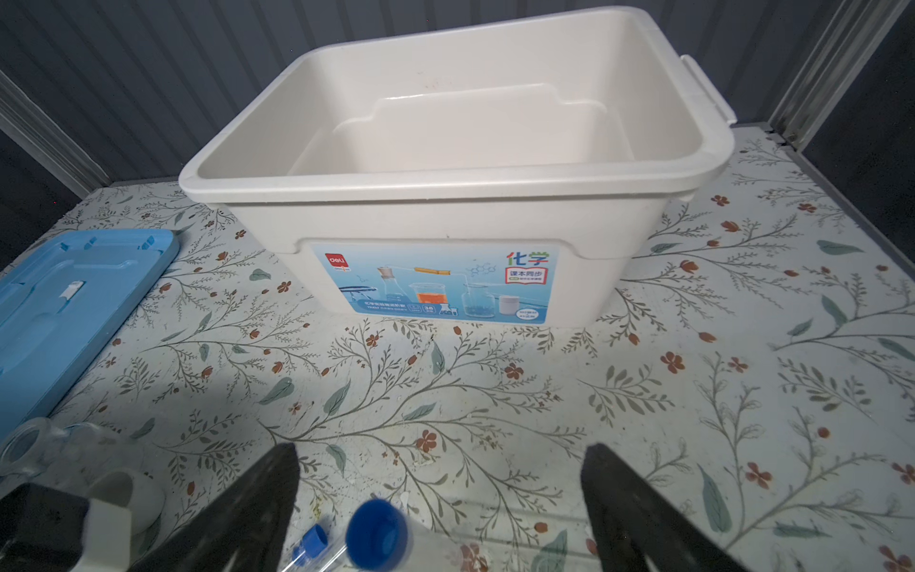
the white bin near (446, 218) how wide 29.0 centimeters
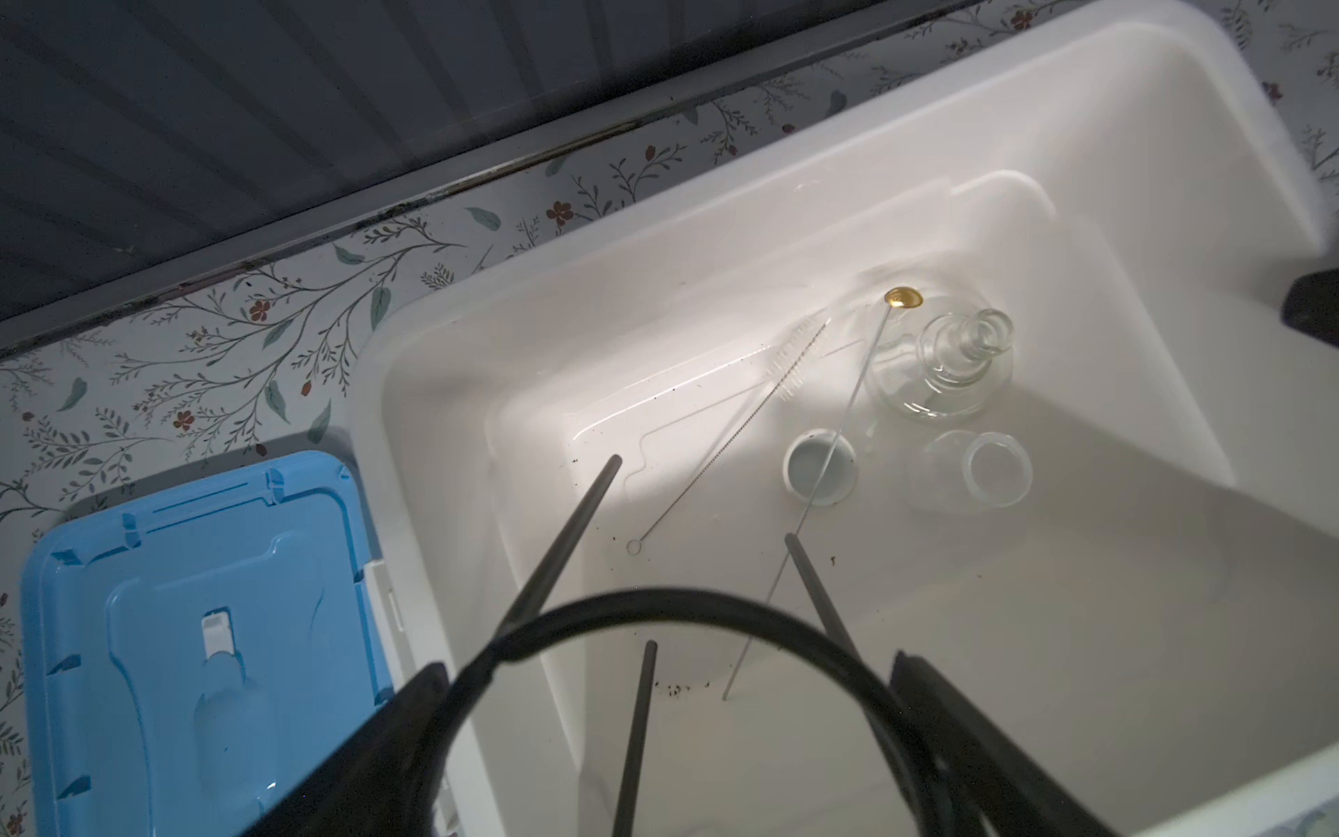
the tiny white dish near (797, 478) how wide 4.2 centimeters
